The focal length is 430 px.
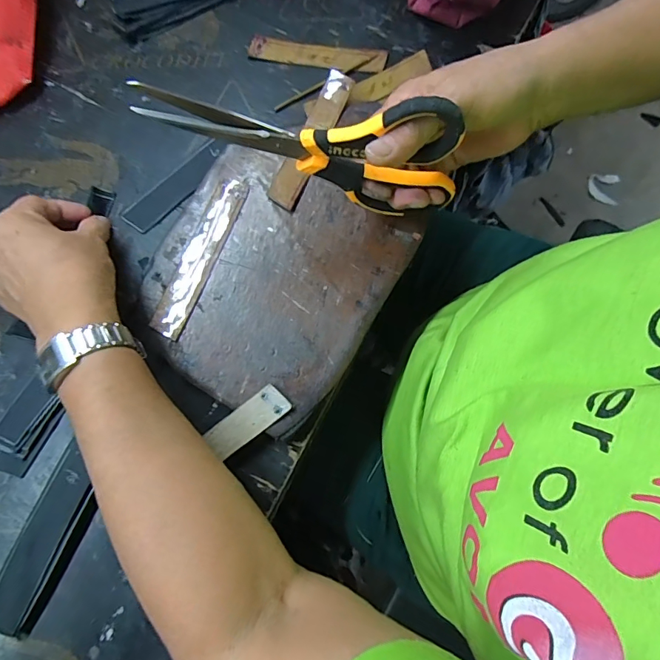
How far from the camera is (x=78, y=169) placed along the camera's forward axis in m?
0.37

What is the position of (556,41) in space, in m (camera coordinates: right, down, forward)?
(0.129, -0.165, 0.245)

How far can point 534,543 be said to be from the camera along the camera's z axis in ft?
0.60

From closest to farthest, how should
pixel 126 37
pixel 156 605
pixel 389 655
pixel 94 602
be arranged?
1. pixel 389 655
2. pixel 156 605
3. pixel 94 602
4. pixel 126 37

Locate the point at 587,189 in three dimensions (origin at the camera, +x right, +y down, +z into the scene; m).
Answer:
(0.673, -0.369, 1.126)

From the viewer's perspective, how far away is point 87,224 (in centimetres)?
31.6

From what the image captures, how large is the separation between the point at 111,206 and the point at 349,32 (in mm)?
268

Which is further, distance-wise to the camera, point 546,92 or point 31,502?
point 31,502

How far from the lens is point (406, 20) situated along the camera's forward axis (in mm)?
399

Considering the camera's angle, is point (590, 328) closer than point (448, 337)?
Yes

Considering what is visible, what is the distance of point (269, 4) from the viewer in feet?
1.31

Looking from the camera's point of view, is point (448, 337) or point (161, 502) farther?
point (448, 337)

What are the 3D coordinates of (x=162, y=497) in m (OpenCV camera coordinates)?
(-0.086, 0.086, 0.222)

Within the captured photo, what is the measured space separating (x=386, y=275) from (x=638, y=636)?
24.3cm

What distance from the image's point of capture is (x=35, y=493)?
0.31m

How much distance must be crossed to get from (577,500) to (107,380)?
0.24 meters

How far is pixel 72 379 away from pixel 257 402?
11.6cm

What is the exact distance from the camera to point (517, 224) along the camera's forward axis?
116.6 cm

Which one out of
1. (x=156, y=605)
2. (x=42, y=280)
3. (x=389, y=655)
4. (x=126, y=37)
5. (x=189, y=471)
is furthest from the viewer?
(x=126, y=37)

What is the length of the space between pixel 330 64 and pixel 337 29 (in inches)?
1.45

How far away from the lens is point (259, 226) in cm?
33.9

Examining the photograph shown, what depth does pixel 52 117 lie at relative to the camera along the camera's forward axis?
380 millimetres

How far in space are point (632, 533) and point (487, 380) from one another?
0.410 ft
